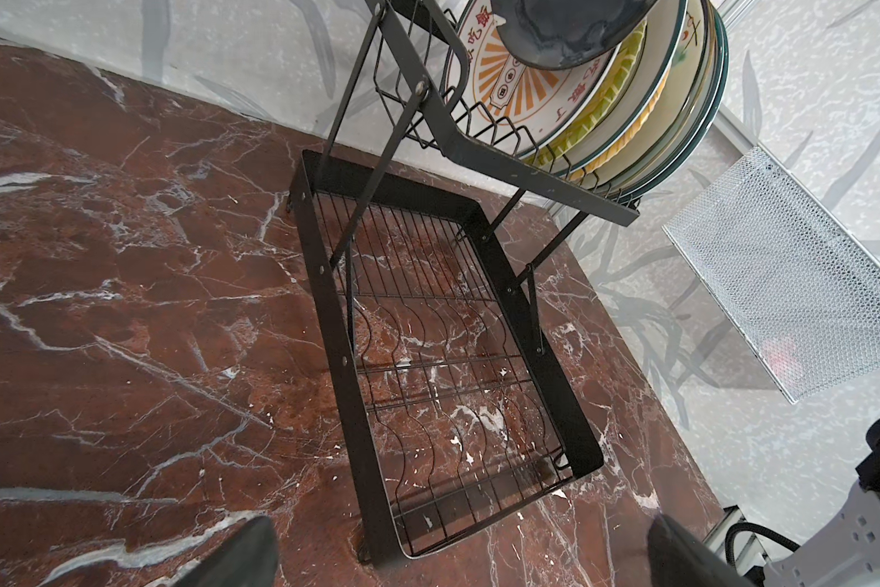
To point right at the rack seen at 513,160, I need to shift 0.036 metres to the right and 0.066 metres up.
For the fingertips to be even with the rack seen at 513,160, the arm must advance 0.216 metres.
